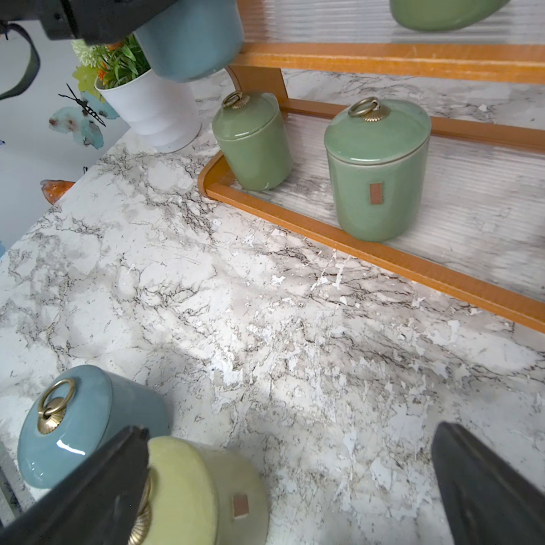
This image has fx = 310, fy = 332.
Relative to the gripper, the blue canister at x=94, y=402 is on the left.
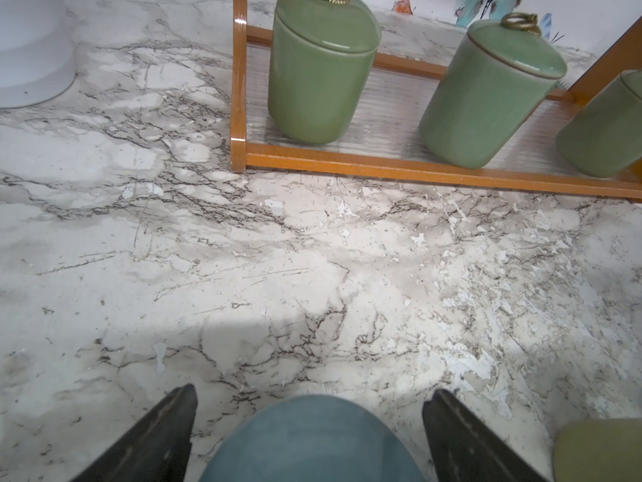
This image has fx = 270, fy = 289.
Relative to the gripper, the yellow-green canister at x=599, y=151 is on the right.
